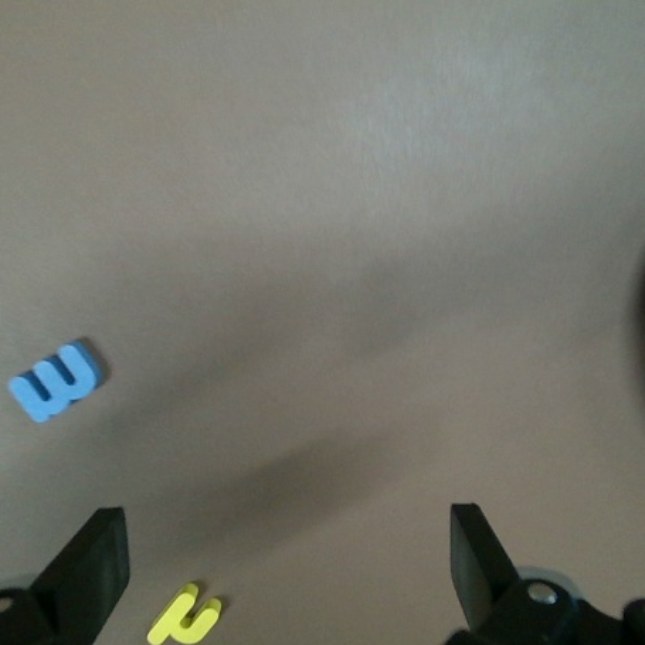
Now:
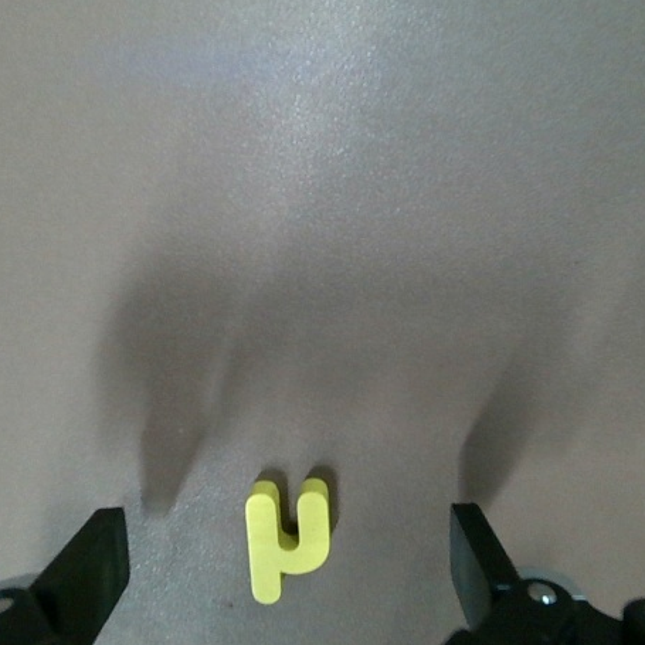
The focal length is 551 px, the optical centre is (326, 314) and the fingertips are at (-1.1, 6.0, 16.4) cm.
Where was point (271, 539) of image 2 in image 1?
[177, 617]
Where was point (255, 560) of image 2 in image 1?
[163, 622]
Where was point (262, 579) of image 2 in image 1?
[159, 632]
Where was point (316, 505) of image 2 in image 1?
[209, 614]
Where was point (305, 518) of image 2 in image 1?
[200, 619]
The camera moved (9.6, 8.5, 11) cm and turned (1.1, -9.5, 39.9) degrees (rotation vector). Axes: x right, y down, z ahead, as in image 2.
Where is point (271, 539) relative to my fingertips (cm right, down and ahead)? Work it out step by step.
In image 1: (177, 617)
Lens distortion: small
Corrected for the turn = (177, 617) rotated by (-1.1, 9.5, -39.9) degrees = (496, 626)
Shift in x = 496 - 271 = 225 px
Pixels from centre = 496 - 326 = 170 px
Depth = (focal length * move right - pixels from centre * move ahead) / shift = (551 * 9.6 - 170 * 11) / 225 = (5289.6 - 1870) / 225 = 3419.6 / 225 = 15.2 cm
Right of the camera = (x - centre x) * depth / focal length = (271 - 326) * 15.2 / 551 = -1.5 cm
Down from the camera = (y - centre y) * depth / focal length = (539 - 314) * 15.2 / 551 = 6.2 cm
Offset = (right, down, depth) - fingertips = (-1.5, 6.2, 15.2) - (-1.1, 6.0, 16.4) = (-0.4, 0.2, -1.2) cm
Is that point where the fingertips would close? yes
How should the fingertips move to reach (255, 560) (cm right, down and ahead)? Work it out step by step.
In image 1: (163, 622)
Lens distortion: small
Corrected for the turn = (163, 622) rotated by (-1.1, 9.5, -39.9) degrees = (488, 637)
Shift in x = 488 - 255 = 233 px
Pixels from centre = 488 - 326 = 162 px
Depth = (focal length * move right - pixels from centre * move ahead) / shift = (551 * 9.6 - 162 * 11) / 233 = (5289.6 - 1782) / 233 = 3507.6 / 233 = 15.1 cm
Right of the camera = (x - centre x) * depth / focal length = (255 - 326) * 15.1 / 551 = -1.9 cm
Down from the camera = (y - centre y) * depth / focal length = (560 - 314) * 15.1 / 551 = 6.7 cm
Offset = (right, down, depth) - fingertips = (-1.9, 6.7, 15.1) - (-1.1, 6.0, 16.4) = (-0.8, 0.7, -1.3) cm
Is that point where the fingertips would close? yes
